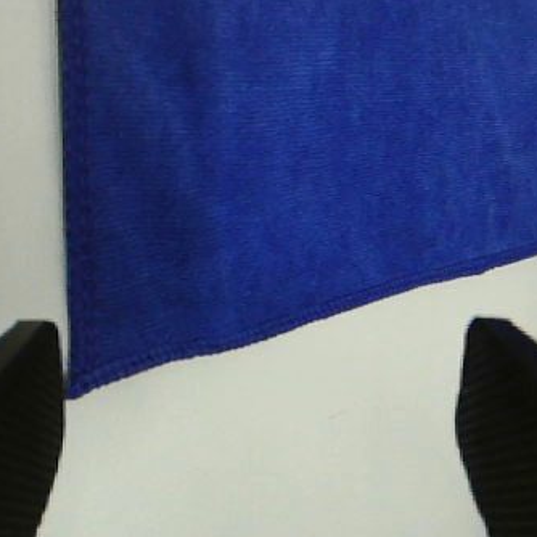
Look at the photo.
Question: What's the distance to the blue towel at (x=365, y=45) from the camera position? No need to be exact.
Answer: 219 mm

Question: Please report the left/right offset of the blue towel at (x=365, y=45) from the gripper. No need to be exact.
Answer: right by 31 mm

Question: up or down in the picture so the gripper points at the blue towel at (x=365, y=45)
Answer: up

